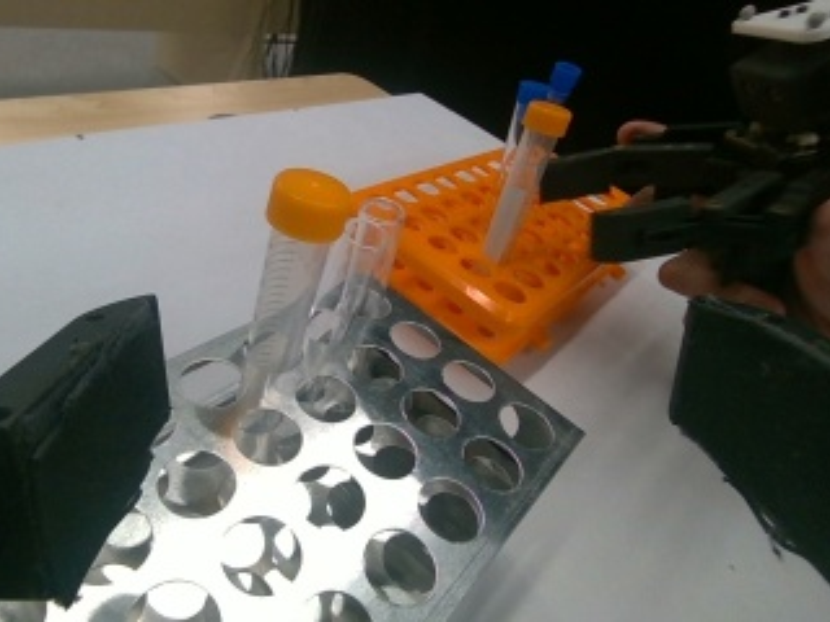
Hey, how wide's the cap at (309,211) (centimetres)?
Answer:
2.1
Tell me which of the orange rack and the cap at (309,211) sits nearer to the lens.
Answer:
cap
